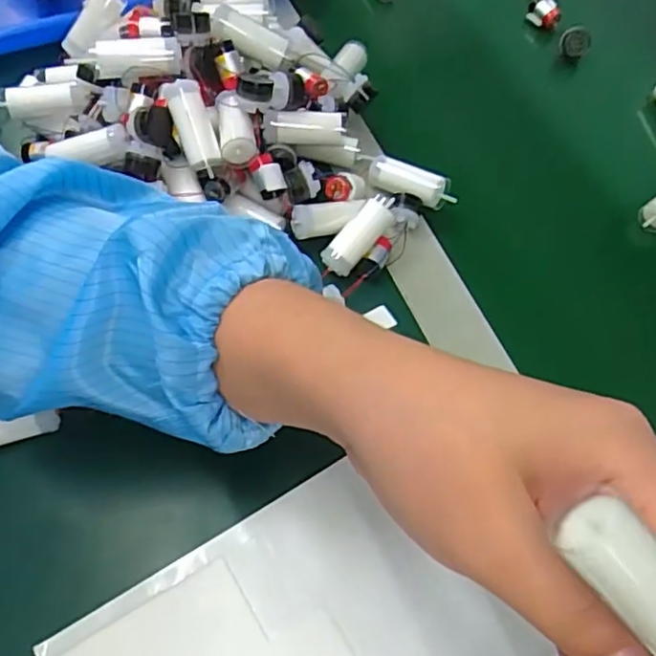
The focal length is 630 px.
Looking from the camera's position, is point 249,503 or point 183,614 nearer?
point 183,614

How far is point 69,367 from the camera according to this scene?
24.9 centimetres

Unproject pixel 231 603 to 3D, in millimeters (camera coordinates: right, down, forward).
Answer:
(-45, 130, 298)

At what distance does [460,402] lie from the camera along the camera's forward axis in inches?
7.63

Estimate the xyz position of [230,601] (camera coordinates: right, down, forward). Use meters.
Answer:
(-0.046, 0.129, 0.299)

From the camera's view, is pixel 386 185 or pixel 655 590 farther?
pixel 386 185

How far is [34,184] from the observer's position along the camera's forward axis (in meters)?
0.271

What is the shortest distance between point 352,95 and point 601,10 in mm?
622

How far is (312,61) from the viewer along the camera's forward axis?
0.427 m

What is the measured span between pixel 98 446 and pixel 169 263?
146 mm

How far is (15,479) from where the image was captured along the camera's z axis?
32.2cm

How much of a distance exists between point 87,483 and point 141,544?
0.138 ft

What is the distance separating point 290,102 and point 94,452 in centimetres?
23.4

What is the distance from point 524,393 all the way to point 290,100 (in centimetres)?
26.4

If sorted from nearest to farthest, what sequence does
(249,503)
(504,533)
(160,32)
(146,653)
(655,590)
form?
(655,590), (504,533), (146,653), (249,503), (160,32)

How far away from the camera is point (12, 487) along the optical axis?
32.2 cm

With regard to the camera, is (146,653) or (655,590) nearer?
(655,590)

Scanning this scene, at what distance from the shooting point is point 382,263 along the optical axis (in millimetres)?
396

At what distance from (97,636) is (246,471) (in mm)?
100

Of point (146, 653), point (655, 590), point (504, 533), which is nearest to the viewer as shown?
point (655, 590)

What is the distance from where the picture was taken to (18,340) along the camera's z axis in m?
0.268

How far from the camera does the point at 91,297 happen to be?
0.783 ft

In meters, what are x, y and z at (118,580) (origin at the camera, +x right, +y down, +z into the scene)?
(-0.105, 0.126, 0.317)
